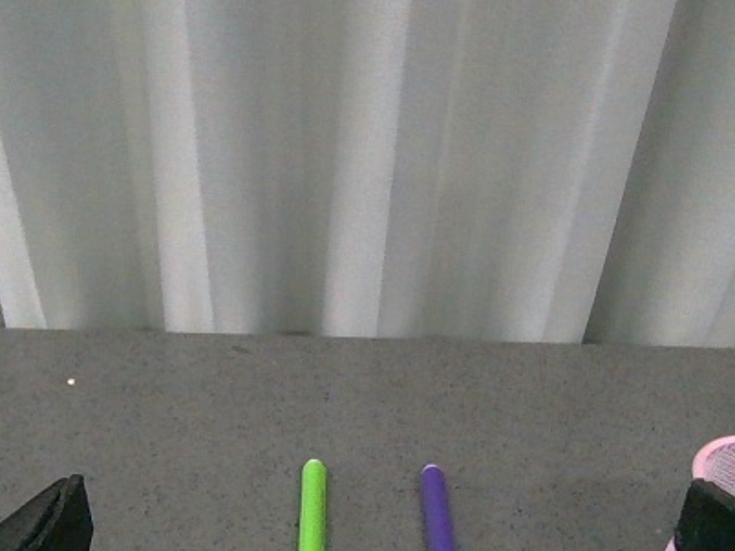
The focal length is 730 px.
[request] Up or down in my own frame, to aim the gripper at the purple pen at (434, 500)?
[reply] It's down.
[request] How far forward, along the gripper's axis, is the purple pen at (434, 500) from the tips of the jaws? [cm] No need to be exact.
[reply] Looks like 29cm.
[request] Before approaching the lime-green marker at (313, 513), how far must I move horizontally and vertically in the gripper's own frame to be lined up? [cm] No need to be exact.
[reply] You'd move 1cm left and 25cm down.
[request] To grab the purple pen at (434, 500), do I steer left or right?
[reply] Right, as far as I can tell.
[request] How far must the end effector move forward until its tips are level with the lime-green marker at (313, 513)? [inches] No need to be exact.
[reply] Estimated 11in.
